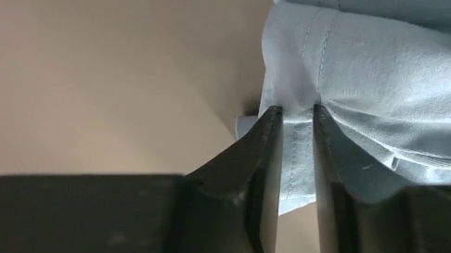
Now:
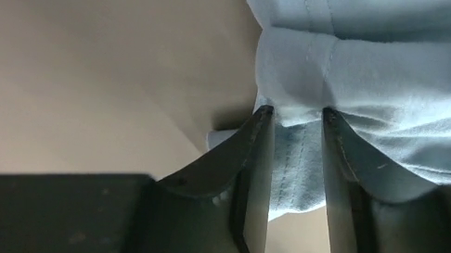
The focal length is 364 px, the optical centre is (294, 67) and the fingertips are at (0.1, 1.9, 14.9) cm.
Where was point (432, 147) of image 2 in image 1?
[432, 133]
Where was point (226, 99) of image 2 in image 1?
[253, 85]
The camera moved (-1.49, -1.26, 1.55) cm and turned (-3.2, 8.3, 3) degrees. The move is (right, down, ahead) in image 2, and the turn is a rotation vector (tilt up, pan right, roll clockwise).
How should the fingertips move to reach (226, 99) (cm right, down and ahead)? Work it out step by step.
In image 1: (253, 85)
Lens distortion: small
Without the rotation = (253, 85) rotated by (3.2, -8.3, -3) degrees = (199, 68)
Parallax in y = 68 - 99 = -31 px
Pixels from centre = 68 - 67 = 1 px
Depth = (focal length * move down - pixels from centre * move ahead) / parallax = (364 * (-1.26) - 1 * 1.55) / (-31) = (-458.64 - 1.55) / (-31) = -460.19 / (-31) = 14.8 cm
Right of the camera = (x - centre x) * depth / focal length = (226 - 294) * 14.8 / 364 = -2.8 cm
Down from the camera = (y - centre y) * depth / focal length = (99 - 67) * 14.8 / 364 = 1.3 cm
Offset = (right, down, depth) - fingertips = (-2.8, 1.3, 14.8) - (0.1, 1.9, 14.9) = (-2.9, -0.6, -0.1) cm
Between the fingers? maybe
